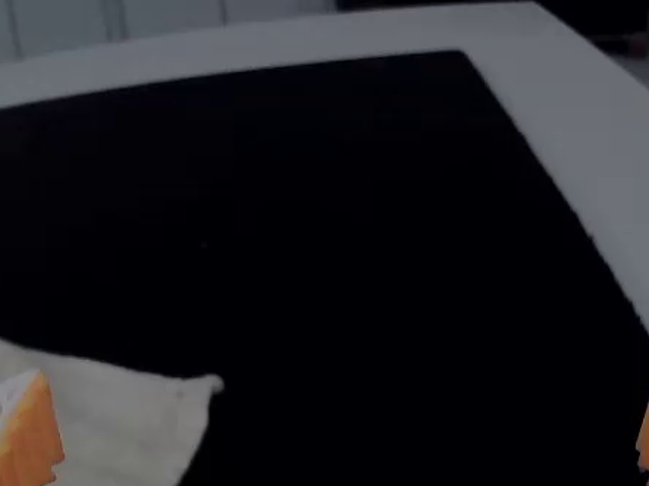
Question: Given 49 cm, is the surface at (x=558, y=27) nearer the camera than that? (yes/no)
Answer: no

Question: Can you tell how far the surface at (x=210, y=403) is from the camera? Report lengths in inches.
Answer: 15.8 in

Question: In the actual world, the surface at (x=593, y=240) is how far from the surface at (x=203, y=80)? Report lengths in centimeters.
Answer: 48.0 cm

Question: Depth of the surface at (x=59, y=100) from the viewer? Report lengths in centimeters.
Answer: 85.5 cm

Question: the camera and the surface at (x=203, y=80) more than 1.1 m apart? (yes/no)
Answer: no

